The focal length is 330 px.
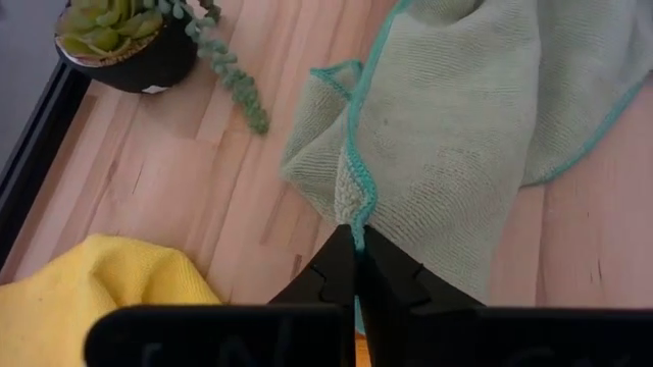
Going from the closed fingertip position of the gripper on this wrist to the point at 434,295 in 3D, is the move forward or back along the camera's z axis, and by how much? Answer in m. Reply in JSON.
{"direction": "back", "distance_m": 0.048}

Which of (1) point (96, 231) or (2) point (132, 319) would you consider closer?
(2) point (132, 319)

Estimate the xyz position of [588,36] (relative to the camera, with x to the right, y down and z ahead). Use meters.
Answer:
(0.164, -0.096, 0.207)

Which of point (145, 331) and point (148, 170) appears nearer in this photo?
point (145, 331)

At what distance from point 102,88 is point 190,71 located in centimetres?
9.0

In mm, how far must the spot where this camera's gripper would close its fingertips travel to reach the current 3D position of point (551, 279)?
143

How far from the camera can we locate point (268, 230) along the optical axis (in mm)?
225

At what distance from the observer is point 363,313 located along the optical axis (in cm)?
8.9

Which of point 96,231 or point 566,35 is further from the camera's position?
point 96,231

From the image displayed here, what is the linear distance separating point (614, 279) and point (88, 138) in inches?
15.40

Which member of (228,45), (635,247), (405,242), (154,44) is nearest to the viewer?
(405,242)

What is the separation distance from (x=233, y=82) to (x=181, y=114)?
0.050 metres

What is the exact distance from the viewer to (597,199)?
194mm

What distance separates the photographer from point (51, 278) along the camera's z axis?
0.817 ft

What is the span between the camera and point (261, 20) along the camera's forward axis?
280mm

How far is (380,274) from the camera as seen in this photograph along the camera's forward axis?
0.074 meters

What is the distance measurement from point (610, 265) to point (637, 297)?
19mm

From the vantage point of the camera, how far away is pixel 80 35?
21.5cm

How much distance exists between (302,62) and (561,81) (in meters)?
0.179

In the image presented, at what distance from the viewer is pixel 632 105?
205 millimetres

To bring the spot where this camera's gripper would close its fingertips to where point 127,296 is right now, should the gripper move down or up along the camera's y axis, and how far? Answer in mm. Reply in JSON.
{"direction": "down", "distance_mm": 51}

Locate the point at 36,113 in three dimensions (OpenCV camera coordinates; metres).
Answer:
(-0.253, -0.064, 0.283)

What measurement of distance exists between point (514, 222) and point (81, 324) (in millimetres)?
271

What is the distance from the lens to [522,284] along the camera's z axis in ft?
0.616

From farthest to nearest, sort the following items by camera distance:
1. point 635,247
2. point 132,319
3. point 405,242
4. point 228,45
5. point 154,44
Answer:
point 228,45, point 154,44, point 635,247, point 405,242, point 132,319

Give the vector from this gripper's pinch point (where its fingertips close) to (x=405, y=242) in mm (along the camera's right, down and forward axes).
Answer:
(22, 4, 28)

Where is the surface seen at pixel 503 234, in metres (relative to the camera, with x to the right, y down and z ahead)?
(0.105, 0.029, 0.197)
